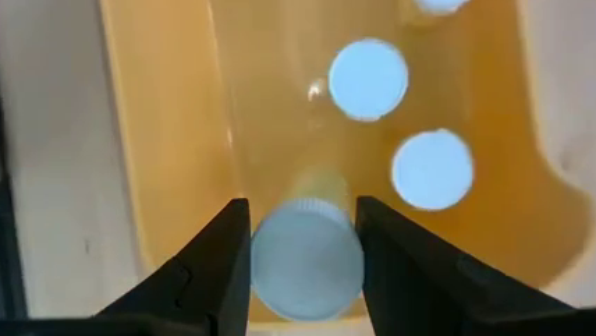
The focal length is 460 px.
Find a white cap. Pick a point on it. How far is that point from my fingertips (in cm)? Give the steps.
Where the fingertips would meet: pixel (314, 221), depth ≈ 10.9 cm
White cap: pixel (304, 262), depth ≈ 10.0 cm
Forward = object depth - fingertip depth = 10.0 - 10.9 = -0.9 cm
Right of the fingertips ≈ -0.3 cm
Down from the fingertips ≈ 0.7 cm
Straight-line distance = √(forward² + right² + down²) = √((-0.9)² + (-0.3)² + 0.7²) = 1.2 cm
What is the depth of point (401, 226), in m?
0.091
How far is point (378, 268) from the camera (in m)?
0.096
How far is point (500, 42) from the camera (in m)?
0.170
